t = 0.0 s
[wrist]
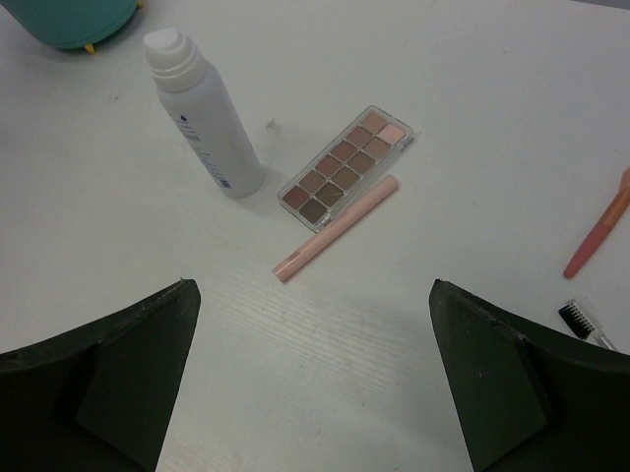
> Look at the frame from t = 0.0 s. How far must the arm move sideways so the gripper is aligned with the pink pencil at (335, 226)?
Right 1.9 centimetres.
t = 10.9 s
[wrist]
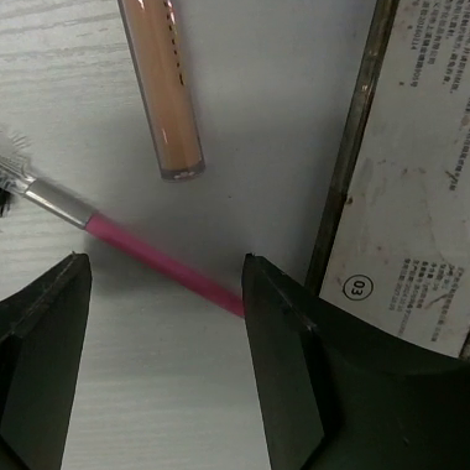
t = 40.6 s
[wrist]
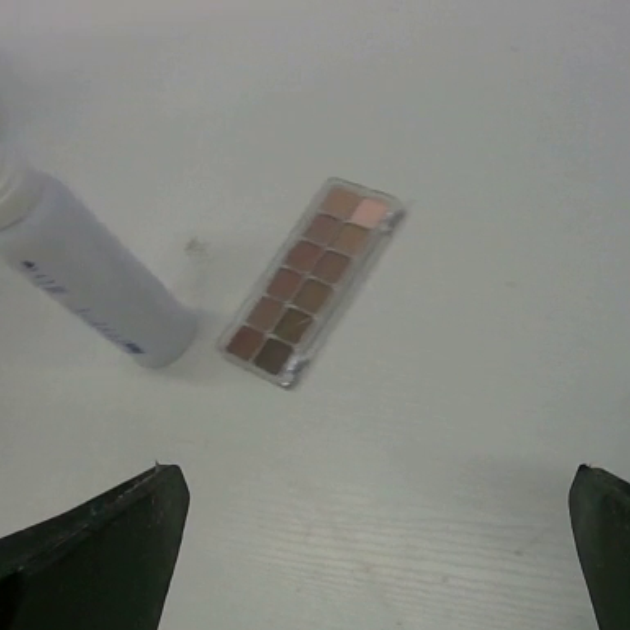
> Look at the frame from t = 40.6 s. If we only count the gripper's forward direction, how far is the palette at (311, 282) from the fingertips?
20.8 centimetres.
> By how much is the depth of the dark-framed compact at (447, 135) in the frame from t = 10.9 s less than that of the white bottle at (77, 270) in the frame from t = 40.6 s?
17.5 centimetres.
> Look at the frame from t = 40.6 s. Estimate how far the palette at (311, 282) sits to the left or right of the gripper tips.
Left 3.7 centimetres.
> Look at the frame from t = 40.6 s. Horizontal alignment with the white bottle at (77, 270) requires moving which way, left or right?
Left.
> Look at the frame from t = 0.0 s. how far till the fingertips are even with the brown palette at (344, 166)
19.1 centimetres.
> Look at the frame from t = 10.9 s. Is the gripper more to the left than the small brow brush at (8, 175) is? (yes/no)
No.
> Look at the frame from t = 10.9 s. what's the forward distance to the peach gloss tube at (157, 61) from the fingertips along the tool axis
2.5 centimetres.
